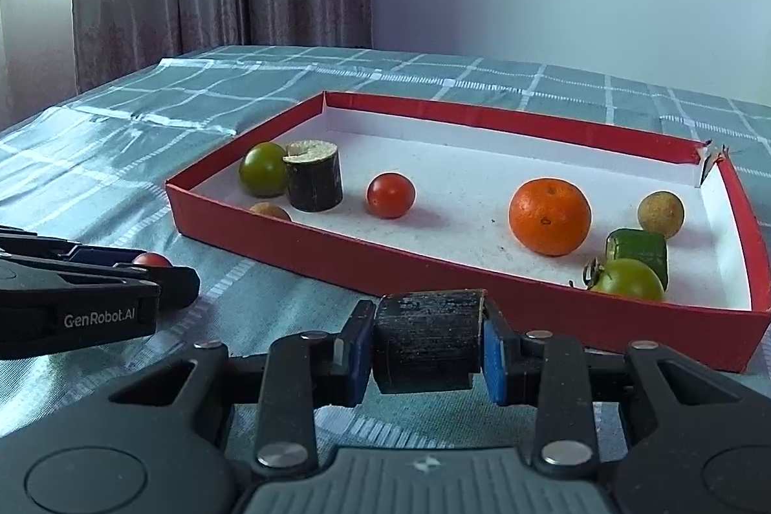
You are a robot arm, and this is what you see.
**Question:** Would the claim 'the orange at (551,216) sits to the left of the dark cylindrical chunk at (314,169) from the camera's view' be accurate?
**Answer:** no

**Question:** Drawing a vertical line through the dark cylindrical chunk at (314,169), how many of the orange at (551,216) and the dark cylindrical chunk at (314,169) lie strictly to its left in the picture: one or none?
**Answer:** none

